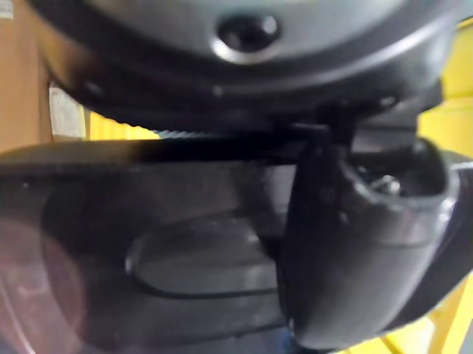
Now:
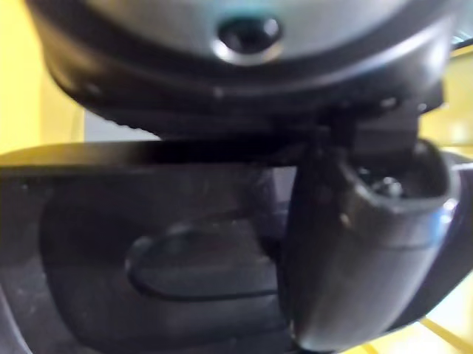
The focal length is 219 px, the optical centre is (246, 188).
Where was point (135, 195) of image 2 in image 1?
moved
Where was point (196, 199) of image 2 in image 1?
moved
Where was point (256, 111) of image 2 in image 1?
on the gripper
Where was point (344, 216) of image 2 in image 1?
on the gripper
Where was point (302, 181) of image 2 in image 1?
on the gripper
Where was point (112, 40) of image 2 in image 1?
on the gripper
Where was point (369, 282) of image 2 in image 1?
on the gripper
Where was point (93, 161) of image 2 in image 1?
on the gripper
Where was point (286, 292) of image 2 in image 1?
on the gripper
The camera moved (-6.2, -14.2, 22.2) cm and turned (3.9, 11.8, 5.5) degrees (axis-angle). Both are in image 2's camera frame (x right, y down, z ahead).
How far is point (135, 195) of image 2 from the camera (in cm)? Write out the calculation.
Same point in image 1: it moved, so can't triangulate
Estimated depth ≈ 8.3 cm
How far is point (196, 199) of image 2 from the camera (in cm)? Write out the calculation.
Same point in image 1: it moved, so can't triangulate
Estimated depth ≈ 8.6 cm
